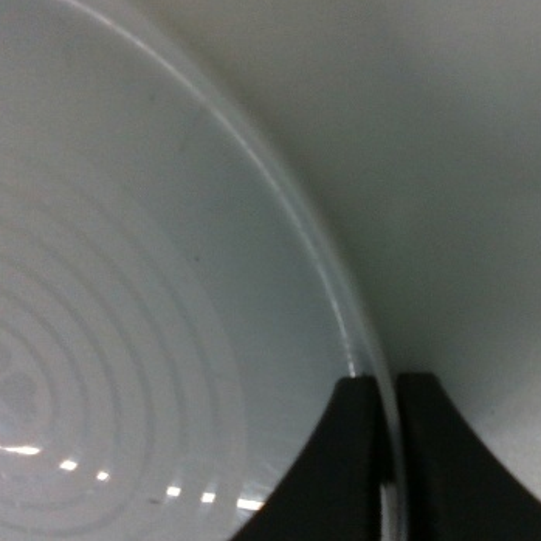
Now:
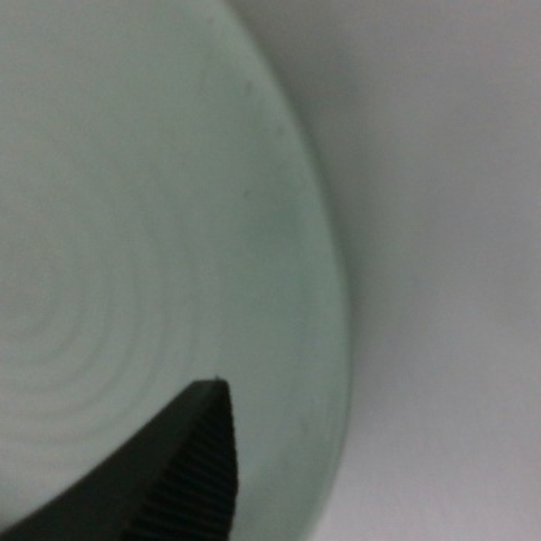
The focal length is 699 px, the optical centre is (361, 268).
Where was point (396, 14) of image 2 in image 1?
out of view
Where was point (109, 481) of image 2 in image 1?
on the gripper
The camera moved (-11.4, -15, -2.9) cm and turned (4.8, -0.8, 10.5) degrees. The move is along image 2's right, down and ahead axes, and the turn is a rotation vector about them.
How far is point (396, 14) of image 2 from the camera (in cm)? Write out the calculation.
Match in image 1: out of view, so can't triangulate
Estimated depth ≈ 12.5 cm
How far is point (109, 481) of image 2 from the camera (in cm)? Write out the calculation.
Match in image 1: it moves with the camera, so can't triangulate
Estimated depth ≈ 8.8 cm
